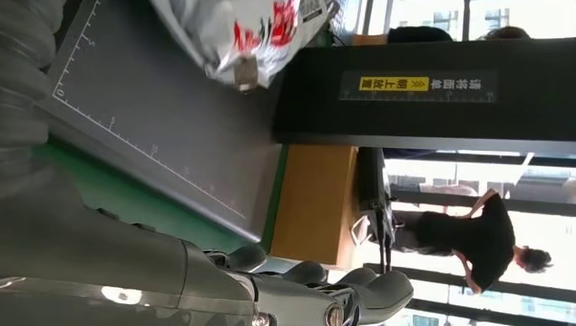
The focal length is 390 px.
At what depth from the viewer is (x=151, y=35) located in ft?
1.148

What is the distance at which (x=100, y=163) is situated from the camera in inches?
12.85

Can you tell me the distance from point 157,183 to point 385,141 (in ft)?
0.999

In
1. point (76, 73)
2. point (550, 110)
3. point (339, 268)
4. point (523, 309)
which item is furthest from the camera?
point (523, 309)

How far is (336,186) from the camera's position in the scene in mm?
662

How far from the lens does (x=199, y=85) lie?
0.416 m

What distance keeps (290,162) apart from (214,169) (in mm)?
260

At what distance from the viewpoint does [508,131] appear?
0.462 metres

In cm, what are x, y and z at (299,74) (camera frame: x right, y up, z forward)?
(1.9, 13.6, 60.1)

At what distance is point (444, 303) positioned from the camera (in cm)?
299.9

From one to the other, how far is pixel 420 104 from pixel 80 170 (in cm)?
40.2

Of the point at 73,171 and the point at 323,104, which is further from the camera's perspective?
the point at 323,104

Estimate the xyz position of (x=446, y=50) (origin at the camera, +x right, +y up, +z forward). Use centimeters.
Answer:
(22.0, 15.6, 53.0)

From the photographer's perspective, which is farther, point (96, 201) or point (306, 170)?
point (306, 170)

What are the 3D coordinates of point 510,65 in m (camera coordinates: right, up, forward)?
(0.288, 0.126, 0.491)

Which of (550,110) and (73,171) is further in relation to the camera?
(550,110)

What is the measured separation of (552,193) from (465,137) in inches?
122.37

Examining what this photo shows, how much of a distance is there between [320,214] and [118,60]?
42.9cm

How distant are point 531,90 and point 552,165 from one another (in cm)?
312.7

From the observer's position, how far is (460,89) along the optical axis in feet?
1.648

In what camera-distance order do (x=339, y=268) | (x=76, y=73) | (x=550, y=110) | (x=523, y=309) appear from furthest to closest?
(x=523, y=309) → (x=339, y=268) → (x=550, y=110) → (x=76, y=73)

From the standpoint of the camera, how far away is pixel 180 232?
0.460 metres

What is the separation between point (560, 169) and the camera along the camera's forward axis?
2973mm
